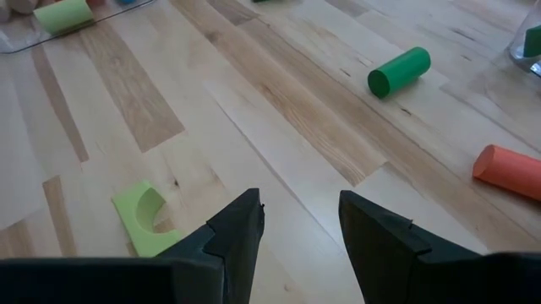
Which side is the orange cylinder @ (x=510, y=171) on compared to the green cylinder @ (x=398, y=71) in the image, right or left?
Right

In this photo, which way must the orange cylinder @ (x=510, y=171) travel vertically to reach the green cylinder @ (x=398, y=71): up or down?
Up

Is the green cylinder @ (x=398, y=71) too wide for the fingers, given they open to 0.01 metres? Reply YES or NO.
YES

